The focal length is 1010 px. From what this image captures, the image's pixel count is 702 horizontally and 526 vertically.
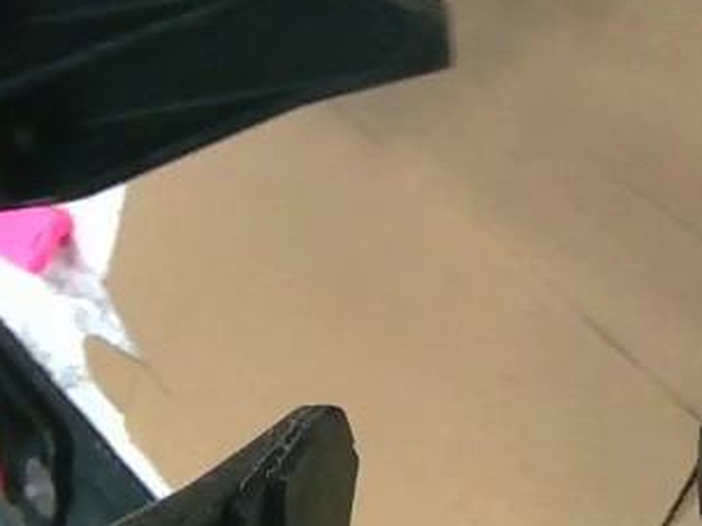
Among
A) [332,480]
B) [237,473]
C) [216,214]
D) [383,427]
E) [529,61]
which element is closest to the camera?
[237,473]

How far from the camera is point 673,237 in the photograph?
0.190 m

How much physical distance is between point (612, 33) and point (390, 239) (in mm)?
90

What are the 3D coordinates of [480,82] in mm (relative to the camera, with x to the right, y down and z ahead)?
(30, -41, 226)

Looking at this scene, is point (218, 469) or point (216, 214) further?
point (216, 214)

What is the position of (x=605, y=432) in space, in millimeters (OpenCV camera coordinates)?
(56, 37, 214)

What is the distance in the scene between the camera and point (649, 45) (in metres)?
0.187

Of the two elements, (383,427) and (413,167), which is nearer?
(413,167)

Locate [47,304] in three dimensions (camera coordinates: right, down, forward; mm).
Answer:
(-128, 19, 473)

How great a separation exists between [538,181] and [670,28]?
48mm

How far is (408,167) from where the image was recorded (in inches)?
9.95

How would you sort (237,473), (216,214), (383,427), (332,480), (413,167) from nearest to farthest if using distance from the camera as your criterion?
1. (237,473)
2. (332,480)
3. (413,167)
4. (383,427)
5. (216,214)

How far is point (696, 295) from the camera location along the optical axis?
0.188m

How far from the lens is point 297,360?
0.312 meters

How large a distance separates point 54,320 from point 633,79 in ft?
1.110

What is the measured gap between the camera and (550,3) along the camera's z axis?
20.6 cm

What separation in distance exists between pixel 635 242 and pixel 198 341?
0.654 feet

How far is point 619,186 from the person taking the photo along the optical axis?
0.652 feet

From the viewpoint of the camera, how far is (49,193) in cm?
18.0

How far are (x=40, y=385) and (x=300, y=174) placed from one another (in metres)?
0.260

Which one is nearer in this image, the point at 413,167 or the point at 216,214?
the point at 413,167

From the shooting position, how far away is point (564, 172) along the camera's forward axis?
211mm

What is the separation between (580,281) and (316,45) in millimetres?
77
